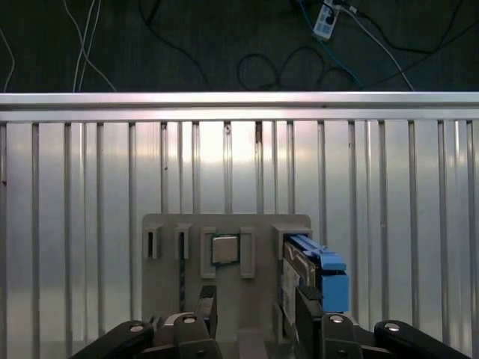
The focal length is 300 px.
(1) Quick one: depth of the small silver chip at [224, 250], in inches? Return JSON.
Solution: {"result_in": 14.0}
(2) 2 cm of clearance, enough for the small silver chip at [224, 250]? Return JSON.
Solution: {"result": false}
